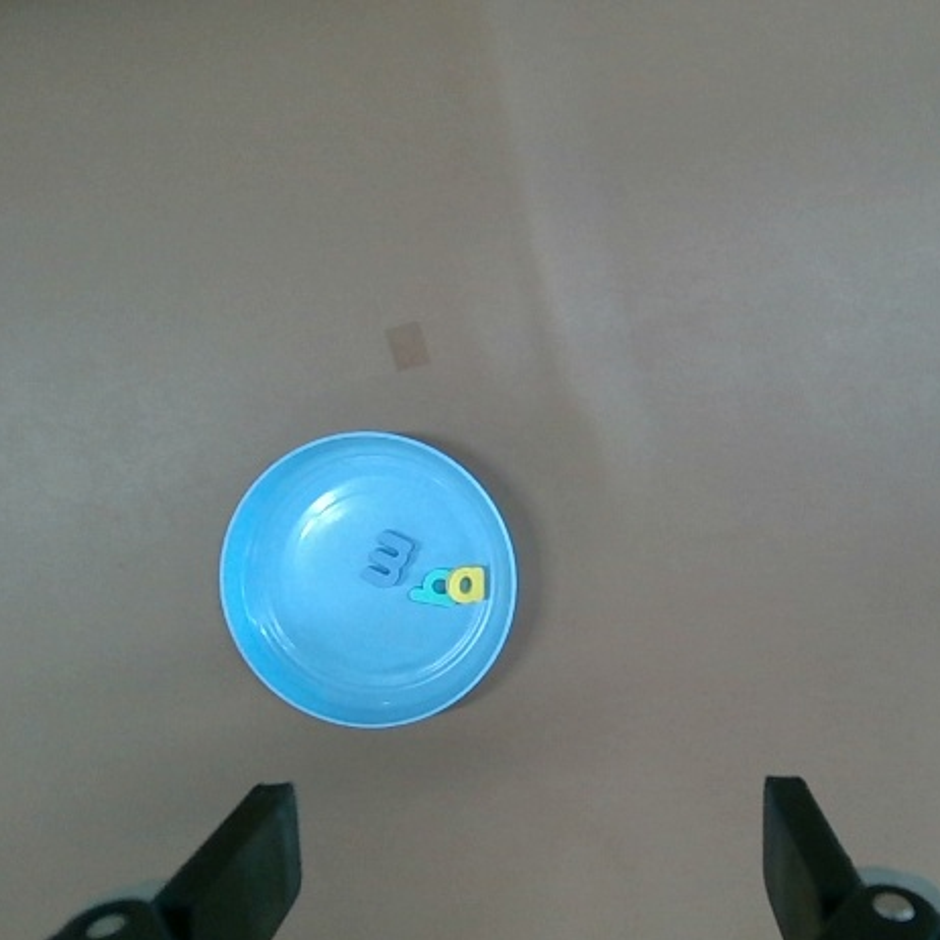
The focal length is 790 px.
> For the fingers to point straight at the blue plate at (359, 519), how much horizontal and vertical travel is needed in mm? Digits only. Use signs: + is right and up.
[-144, 14]
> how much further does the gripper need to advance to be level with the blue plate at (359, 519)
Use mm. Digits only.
377
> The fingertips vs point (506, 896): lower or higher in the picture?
higher
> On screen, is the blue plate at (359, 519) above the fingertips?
yes
